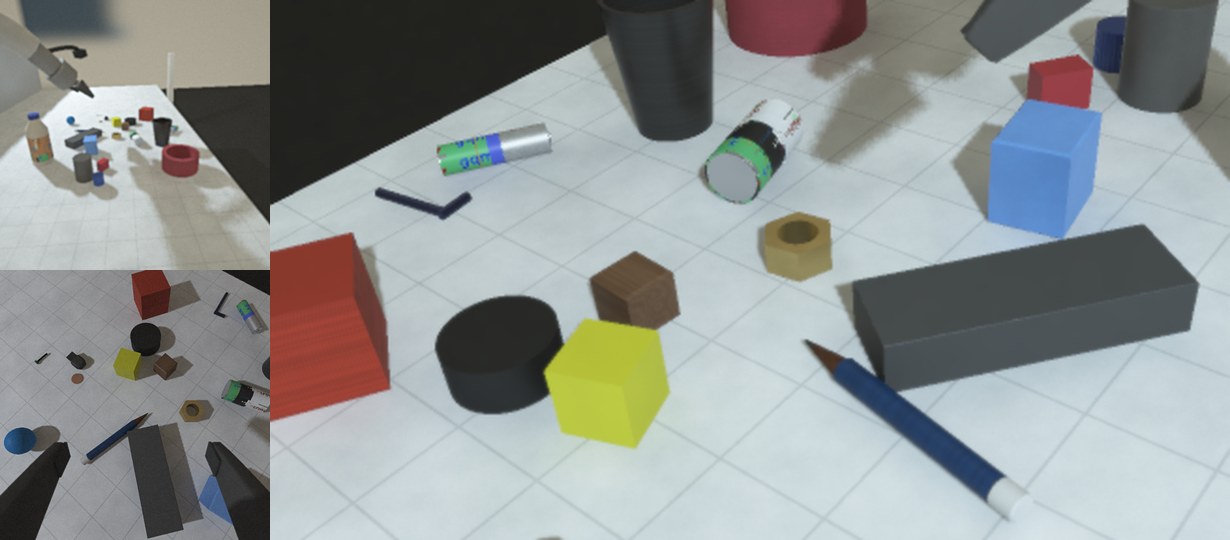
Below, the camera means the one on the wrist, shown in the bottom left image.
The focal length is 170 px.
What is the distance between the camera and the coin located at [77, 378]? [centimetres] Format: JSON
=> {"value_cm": 31.2}
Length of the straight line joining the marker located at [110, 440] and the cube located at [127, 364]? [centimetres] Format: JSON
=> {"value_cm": 12.2}
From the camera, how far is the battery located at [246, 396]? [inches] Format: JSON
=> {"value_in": 9.8}
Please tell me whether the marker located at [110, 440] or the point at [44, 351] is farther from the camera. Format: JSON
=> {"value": "point at [44, 351]"}
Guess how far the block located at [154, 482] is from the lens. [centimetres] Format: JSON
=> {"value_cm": 23.2}
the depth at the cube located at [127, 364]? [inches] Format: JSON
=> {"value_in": 10.8}
